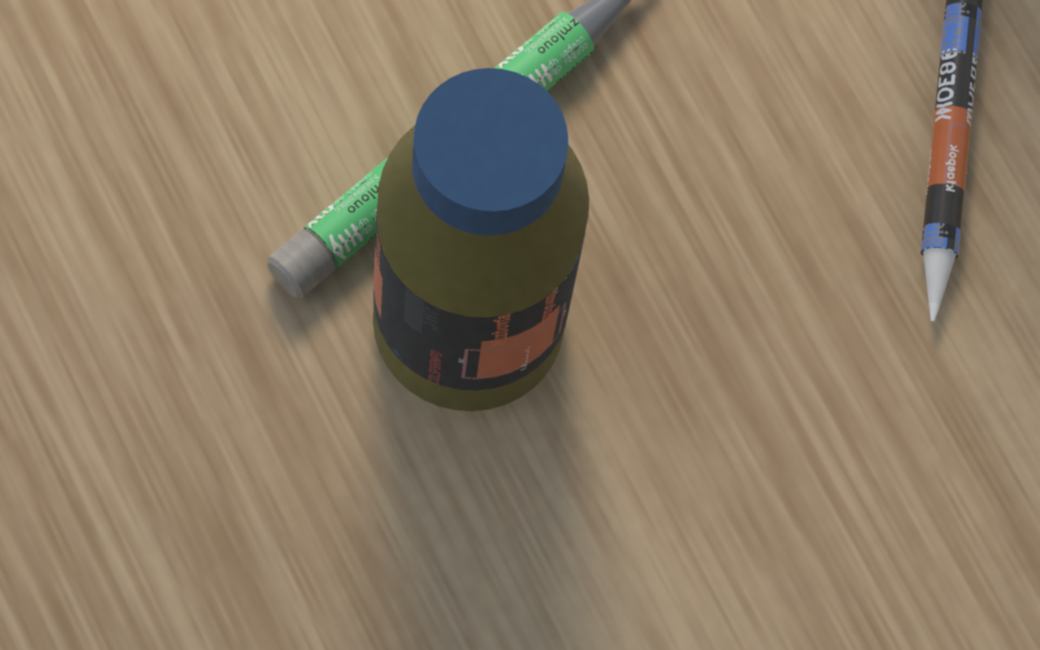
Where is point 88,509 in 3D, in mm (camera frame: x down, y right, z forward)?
(40, -94, 691)

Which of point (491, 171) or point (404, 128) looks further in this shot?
point (404, 128)

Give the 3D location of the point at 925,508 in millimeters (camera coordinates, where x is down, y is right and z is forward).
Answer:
(41, 90, 702)

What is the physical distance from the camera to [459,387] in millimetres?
688

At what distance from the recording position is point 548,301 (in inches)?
25.63

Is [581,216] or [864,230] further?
[864,230]

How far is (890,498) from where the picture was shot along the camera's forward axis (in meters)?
0.702

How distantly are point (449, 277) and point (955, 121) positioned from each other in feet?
0.496

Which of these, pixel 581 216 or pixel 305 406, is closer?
pixel 581 216

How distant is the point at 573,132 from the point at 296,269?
75 millimetres

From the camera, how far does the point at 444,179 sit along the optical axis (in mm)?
608

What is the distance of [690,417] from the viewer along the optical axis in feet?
2.315

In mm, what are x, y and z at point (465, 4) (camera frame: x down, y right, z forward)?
(-75, -13, 736)

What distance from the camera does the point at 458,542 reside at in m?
0.693

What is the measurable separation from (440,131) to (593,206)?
115 mm

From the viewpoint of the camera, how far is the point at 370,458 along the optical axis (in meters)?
0.698

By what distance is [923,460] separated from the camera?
705 mm

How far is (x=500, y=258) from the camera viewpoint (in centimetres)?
62.6

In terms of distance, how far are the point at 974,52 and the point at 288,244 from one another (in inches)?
6.51

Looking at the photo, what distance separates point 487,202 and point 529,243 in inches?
0.85

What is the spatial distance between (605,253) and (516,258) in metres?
0.092
